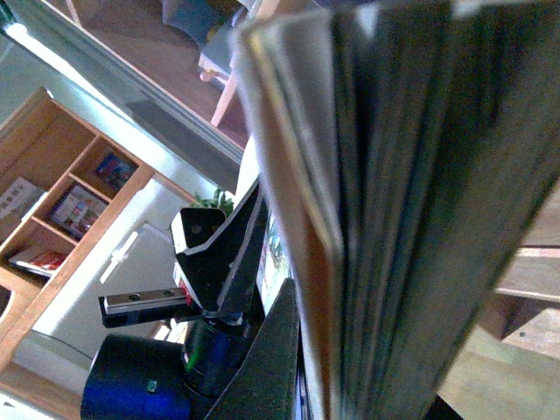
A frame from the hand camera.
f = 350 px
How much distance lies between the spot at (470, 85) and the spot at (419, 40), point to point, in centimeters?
about 1.3cm
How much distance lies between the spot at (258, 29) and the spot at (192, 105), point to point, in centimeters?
about 76.9cm
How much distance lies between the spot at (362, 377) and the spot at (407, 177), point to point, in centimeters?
about 3.9cm
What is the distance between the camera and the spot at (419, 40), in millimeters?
about 64mm
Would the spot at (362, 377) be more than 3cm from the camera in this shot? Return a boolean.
true
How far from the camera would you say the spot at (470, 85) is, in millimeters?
about 65mm
